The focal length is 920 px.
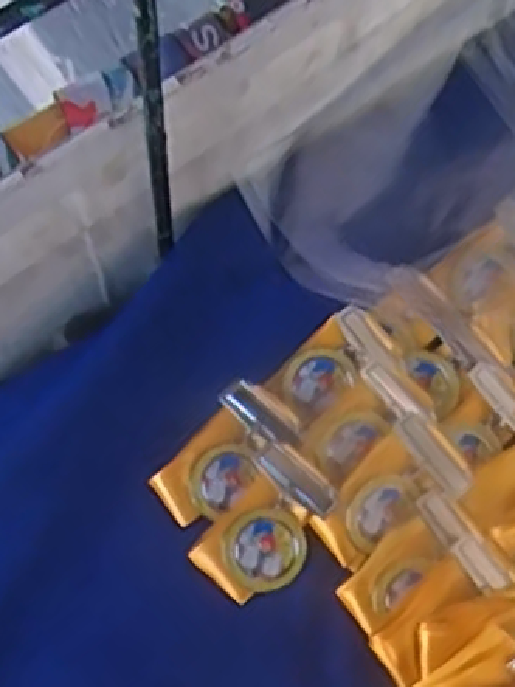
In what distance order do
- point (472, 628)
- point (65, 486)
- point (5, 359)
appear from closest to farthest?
point (472, 628) < point (65, 486) < point (5, 359)

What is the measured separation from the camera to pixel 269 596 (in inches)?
15.94

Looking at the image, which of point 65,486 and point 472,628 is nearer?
point 472,628

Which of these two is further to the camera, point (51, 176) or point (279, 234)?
point (279, 234)

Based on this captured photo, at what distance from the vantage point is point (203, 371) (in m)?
0.437

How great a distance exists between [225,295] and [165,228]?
4.4 centimetres

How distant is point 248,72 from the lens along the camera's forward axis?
1.390ft

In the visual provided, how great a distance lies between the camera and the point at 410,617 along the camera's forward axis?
38.7 cm

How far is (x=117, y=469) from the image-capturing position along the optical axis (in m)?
0.420

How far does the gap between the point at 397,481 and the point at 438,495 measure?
0.062 feet

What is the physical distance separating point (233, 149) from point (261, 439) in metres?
0.142

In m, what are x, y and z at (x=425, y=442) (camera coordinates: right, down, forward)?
(0.077, 0.046, 0.423)

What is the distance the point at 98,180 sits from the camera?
1.341ft

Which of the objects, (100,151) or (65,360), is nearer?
(100,151)

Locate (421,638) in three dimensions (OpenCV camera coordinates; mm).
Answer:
(70, 124, 382)

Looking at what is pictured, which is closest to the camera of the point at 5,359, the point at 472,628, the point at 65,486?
the point at 472,628

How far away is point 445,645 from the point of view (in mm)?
376

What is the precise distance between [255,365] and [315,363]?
0.029 metres

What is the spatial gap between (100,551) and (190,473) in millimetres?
54

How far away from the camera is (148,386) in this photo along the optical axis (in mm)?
432

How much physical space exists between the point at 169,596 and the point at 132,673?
38mm

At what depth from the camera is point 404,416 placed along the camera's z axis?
42.8 centimetres

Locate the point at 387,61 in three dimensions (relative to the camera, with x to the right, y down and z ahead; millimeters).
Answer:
(64, -139, 487)
